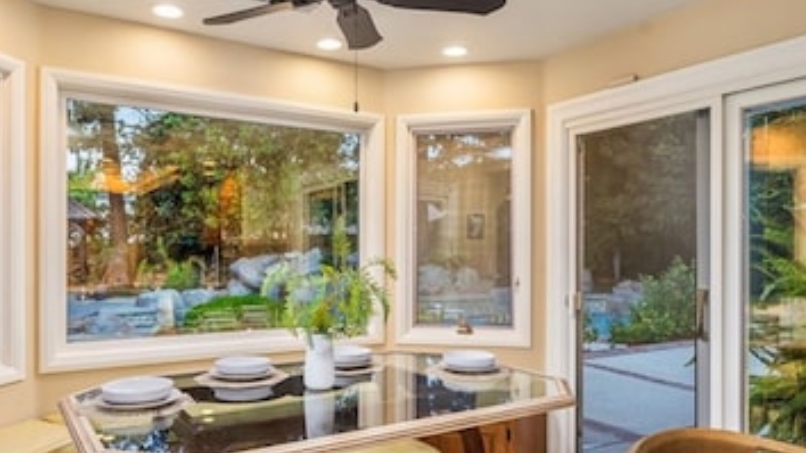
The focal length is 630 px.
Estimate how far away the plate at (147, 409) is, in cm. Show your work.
Endpoints: (93, 406), (189, 401)
True size: about 34.9 cm
Size in the image = sqrt((189 - 93)^2 + (406 - 401)^2) = 96 px
Distance = focal length * true size / size in the image = 630 * 34.9 / 96 = 229.0 cm
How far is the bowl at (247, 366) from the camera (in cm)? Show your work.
Endpoints: (212, 368), (274, 368)
True size: about 27.0 cm
Size in the image = 274 - 212 = 62 px
Distance = focal length * true size / size in the image = 630 * 27.0 / 62 = 274.4 cm
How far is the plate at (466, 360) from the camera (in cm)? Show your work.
Endpoints: (440, 362), (498, 362)
True size: about 26.5 cm
Size in the image = 498 - 440 = 58 px
Distance = focal length * true size / size in the image = 630 * 26.5 / 58 = 287.8 cm
